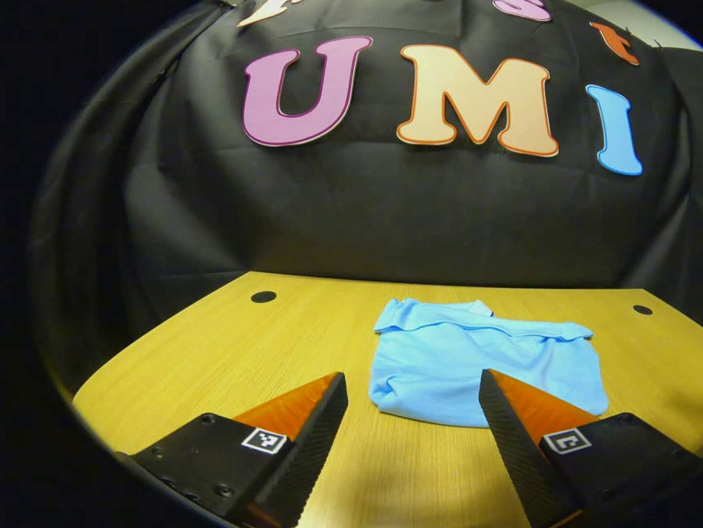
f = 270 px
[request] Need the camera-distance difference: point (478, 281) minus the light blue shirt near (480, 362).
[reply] 243 mm.
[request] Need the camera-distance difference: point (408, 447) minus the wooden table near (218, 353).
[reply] -152 mm.
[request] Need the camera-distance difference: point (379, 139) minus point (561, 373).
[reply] 245 mm.
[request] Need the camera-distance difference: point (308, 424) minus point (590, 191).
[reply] -288 mm.
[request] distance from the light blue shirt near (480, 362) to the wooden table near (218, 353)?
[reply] 361 mm.
